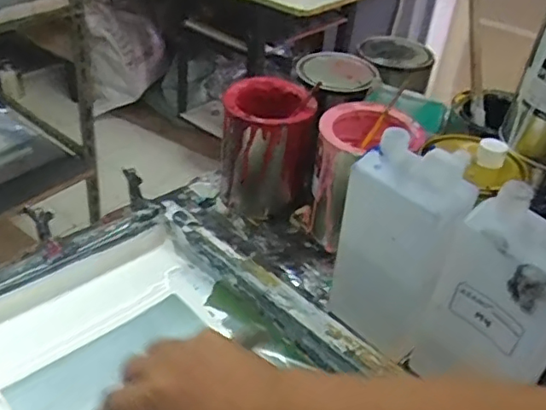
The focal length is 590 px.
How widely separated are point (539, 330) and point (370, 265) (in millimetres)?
153

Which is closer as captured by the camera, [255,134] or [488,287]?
[488,287]

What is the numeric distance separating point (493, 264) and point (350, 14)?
1560 millimetres

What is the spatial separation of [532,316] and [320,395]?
0.174 meters

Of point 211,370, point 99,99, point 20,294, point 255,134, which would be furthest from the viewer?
point 99,99

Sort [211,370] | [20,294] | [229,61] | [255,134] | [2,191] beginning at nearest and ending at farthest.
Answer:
[211,370] → [20,294] → [255,134] → [2,191] → [229,61]

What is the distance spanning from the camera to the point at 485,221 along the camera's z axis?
0.453 m

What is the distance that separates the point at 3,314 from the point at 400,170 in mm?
399

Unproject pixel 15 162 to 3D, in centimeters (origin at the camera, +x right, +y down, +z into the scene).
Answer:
(-63.5, -10.4, 142.0)

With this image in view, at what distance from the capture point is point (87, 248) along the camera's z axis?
24.29 inches

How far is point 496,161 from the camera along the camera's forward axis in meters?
0.576

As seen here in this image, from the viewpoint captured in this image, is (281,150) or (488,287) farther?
(281,150)

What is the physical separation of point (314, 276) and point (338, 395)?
0.292 m

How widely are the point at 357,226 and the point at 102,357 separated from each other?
10.65 inches

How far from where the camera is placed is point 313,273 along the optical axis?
67.8 centimetres

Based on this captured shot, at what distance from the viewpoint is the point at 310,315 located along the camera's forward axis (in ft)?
1.825

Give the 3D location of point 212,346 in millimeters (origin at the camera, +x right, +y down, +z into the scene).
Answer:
(-46, 108, 446)

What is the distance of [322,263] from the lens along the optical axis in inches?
27.04

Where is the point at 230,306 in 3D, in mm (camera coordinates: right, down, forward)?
(-44, 106, 612)

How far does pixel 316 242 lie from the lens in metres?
0.712

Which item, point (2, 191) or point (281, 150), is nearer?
point (281, 150)

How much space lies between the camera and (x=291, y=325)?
565 mm

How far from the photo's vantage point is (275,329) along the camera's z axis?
58.0 cm
